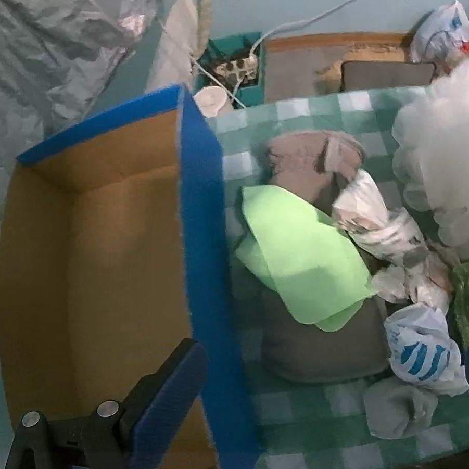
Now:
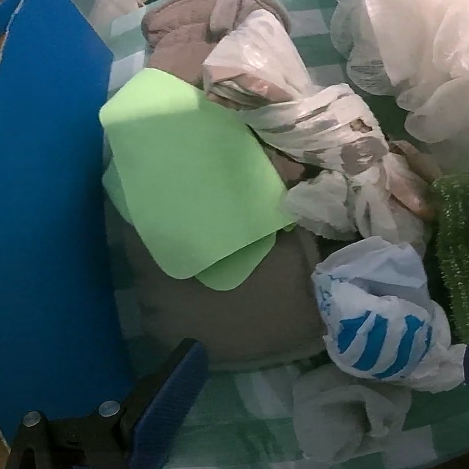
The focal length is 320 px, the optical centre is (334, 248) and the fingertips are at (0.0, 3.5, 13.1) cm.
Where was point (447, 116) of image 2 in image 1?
[462, 231]
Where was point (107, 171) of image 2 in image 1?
[244, 250]
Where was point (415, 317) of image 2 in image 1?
[441, 346]
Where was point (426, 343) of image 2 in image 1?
[446, 360]
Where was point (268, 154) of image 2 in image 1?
[360, 254]
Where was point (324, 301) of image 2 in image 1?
[392, 337]
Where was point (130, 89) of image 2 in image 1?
[267, 201]
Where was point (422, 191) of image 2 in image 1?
[446, 274]
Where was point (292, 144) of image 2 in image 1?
[376, 250]
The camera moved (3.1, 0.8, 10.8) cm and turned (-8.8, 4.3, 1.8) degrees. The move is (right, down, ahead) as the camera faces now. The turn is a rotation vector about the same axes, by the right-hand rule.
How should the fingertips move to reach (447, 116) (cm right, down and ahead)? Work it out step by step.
In image 1: (462, 231)
Lens distortion: too large to triangulate
Depth ≈ 12.5 cm
Right of the camera ≈ 4.9 cm
Down from the camera ≈ -5.8 cm
Offset = (right, down, depth) − fingertips = (4.9, -5.8, 12.5) − (0.0, 3.5, 13.1) = (4.9, -9.3, -0.6) cm
Between the fingers? no
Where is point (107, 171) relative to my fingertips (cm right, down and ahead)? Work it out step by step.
In image 1: (244, 250)
Lens distortion: too large to triangulate
Depth ≈ 14.0 cm
Right of the camera ≈ -12.5 cm
Down from the camera ≈ -4.3 cm
Offset = (right, down, depth) − fingertips = (-12.5, -4.3, 14.0) − (0.0, 3.5, 13.1) = (-12.5, -7.8, 0.9) cm
Between the fingers? no
